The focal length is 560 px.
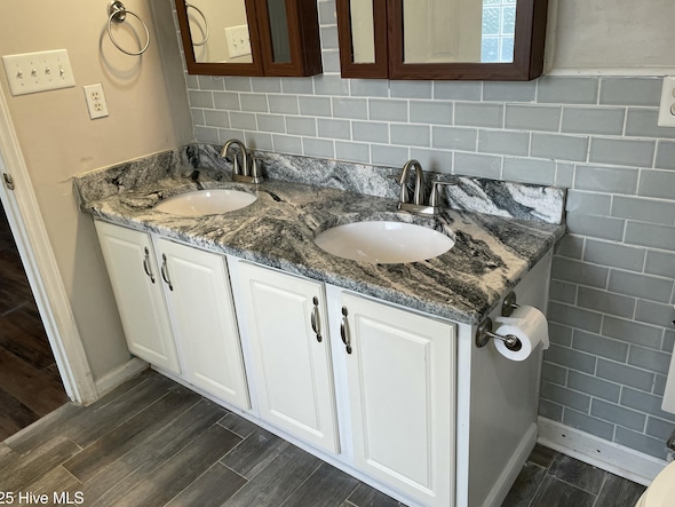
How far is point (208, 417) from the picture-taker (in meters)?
2.08

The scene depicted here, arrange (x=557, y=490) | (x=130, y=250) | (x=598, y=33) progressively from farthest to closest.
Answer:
(x=130, y=250) → (x=557, y=490) → (x=598, y=33)

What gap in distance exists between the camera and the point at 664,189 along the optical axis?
4.49 feet

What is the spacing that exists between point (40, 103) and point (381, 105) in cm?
113

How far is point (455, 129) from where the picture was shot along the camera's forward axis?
1.63 m

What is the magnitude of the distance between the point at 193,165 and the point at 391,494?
1.52 m

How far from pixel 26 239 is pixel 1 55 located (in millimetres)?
601

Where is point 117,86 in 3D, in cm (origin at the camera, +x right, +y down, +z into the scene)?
(-82, -62, 206)

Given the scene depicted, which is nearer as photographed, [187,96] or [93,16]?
[93,16]

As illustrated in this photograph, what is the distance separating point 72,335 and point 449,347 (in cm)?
151

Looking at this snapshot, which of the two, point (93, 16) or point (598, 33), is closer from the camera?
point (598, 33)

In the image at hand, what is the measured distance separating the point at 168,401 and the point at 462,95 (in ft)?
5.13

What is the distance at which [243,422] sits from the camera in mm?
2036

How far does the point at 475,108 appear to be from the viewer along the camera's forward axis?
5.15 ft

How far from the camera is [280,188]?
205cm

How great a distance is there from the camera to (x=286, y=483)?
1771mm

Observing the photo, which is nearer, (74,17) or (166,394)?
(74,17)

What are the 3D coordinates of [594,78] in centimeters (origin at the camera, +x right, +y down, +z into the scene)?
(63, -43, 136)

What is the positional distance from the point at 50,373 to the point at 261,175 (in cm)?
126

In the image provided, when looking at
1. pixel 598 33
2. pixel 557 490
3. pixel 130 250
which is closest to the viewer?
pixel 598 33

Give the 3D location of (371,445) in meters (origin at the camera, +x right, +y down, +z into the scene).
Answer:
(0.10, 0.54, 1.59)

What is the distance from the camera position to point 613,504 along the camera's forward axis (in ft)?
5.31

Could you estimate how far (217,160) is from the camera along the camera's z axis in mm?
2313
